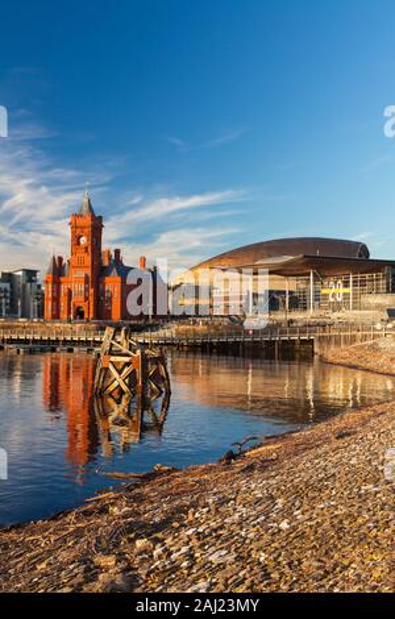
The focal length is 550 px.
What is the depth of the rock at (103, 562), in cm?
827.3
